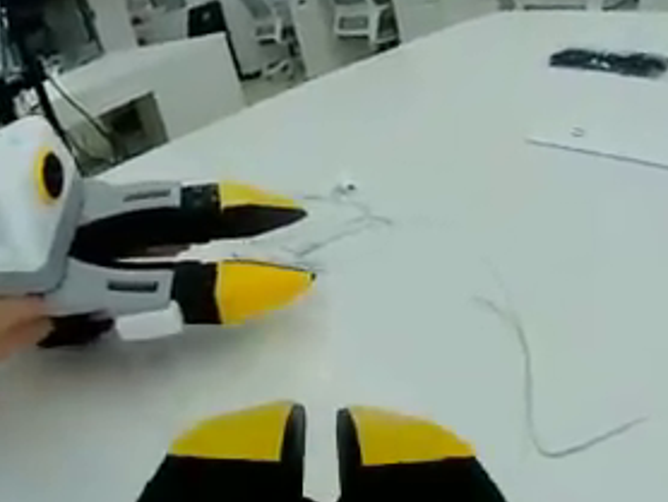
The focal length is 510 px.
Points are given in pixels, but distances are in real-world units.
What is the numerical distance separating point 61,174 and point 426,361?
0.199 meters

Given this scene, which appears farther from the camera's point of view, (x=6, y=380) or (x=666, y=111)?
(x=666, y=111)

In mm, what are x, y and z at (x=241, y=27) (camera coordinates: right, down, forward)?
(-888, -2128, 4464)

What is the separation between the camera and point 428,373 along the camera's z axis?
217 millimetres

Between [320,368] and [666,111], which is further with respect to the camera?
[666,111]

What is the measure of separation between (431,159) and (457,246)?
0.134 meters

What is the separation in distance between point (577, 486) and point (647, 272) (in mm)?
127

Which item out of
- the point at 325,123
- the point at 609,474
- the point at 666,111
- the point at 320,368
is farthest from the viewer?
the point at 325,123

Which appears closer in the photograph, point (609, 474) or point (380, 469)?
point (380, 469)

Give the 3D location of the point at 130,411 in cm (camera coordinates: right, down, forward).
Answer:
(-10.2, 8.4, 23.5)

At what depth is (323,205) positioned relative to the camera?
0.387m

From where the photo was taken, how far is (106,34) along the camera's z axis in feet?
16.253

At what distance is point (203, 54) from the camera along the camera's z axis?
7.097 feet

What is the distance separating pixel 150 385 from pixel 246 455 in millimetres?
181

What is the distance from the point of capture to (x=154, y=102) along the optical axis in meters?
2.091

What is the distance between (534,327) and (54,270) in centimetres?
23.0

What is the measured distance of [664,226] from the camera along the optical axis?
0.817 feet

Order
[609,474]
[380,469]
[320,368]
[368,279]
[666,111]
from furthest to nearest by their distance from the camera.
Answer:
[666,111], [368,279], [320,368], [609,474], [380,469]

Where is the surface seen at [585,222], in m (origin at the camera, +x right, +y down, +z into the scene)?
(0.150, -0.014, 0.277)

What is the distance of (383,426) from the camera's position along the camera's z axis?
0.335 ft

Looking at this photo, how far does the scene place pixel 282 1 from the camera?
4173 mm

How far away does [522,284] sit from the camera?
250 mm

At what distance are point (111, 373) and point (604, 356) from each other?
25.2cm
